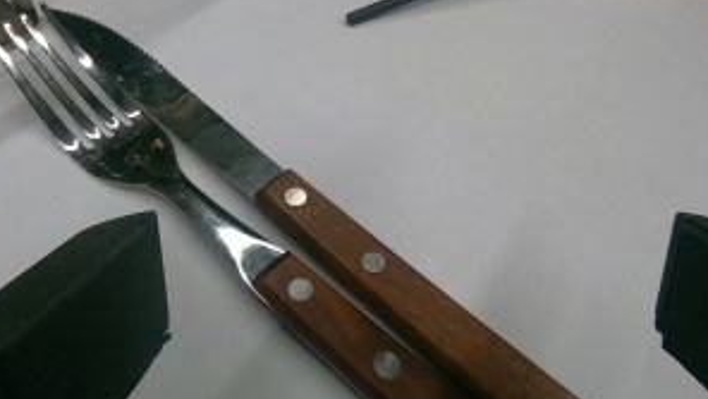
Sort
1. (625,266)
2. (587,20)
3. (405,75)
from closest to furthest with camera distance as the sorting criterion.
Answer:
(625,266) → (405,75) → (587,20)

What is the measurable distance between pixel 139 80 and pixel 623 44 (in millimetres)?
187

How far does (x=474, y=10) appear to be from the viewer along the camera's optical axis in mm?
212

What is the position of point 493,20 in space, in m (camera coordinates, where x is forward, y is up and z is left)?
(0.210, 0.073, -0.057)

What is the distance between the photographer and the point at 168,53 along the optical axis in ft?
0.578

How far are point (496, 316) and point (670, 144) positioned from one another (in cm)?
10.1

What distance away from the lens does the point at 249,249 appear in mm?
133

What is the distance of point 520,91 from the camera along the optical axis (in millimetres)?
187

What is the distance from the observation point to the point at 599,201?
16.2 centimetres

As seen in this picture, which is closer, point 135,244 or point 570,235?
point 135,244

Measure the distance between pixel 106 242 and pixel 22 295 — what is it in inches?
0.56

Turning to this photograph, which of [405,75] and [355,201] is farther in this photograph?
[405,75]

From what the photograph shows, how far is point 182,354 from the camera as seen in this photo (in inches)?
4.77

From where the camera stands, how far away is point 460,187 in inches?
6.25

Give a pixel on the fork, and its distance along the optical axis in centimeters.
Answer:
[94, 123], 15.2 centimeters

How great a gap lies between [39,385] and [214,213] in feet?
0.260

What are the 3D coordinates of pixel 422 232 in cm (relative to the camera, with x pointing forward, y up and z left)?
(14.8, -1.0, -2.0)

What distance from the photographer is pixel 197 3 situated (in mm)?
193
